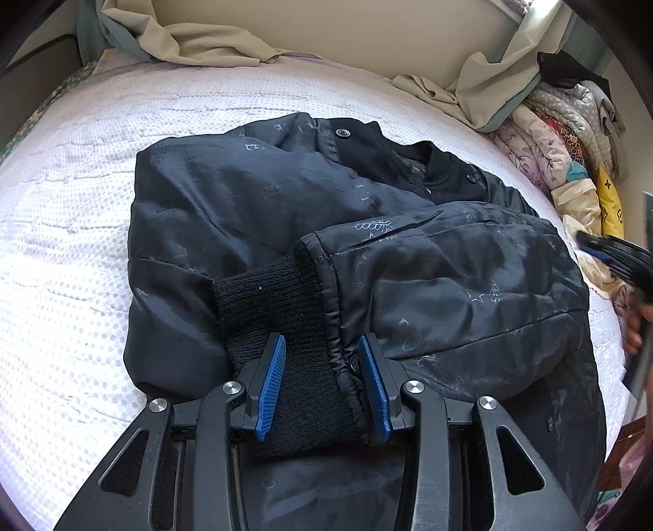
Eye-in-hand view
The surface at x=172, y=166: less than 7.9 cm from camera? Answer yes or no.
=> No
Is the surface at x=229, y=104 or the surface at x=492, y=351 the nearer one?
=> The surface at x=492, y=351
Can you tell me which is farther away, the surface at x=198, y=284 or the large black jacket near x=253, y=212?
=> The large black jacket near x=253, y=212
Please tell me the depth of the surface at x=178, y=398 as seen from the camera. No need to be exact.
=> Roughly 9 cm
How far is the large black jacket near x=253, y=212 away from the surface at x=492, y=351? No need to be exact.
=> Roughly 16 cm
